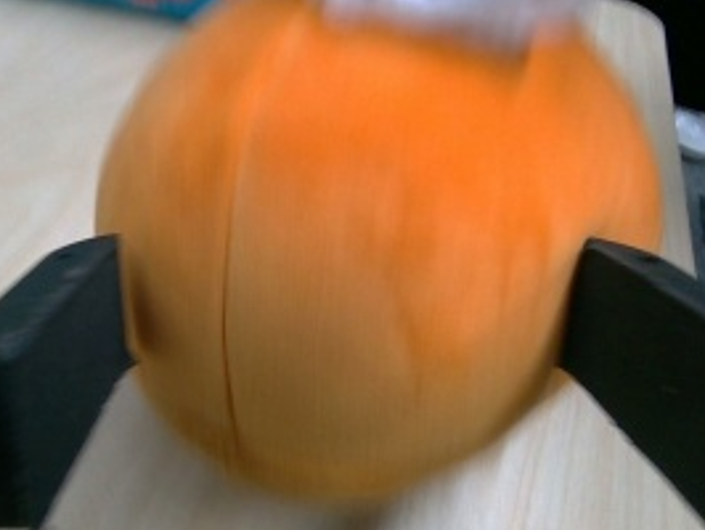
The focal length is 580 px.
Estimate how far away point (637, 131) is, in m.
0.098
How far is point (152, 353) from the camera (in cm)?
8.8
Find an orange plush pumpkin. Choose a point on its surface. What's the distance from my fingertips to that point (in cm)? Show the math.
Where the fingertips would meet: at (346, 261), depth ≈ 11.2 cm
Orange plush pumpkin: at (367, 181), depth ≈ 7.3 cm
Ahead = object depth − fingertip depth = 7.3 − 11.2 = -3.9 cm
Right of the fingertips ≈ -0.1 cm
Down from the fingertips ≈ -1.2 cm
Straight-line distance = √(ahead² + right² + down²) = √((-3.9)² + (-0.1)² + (-1.2)²) = 4.1 cm
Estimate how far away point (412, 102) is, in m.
0.087
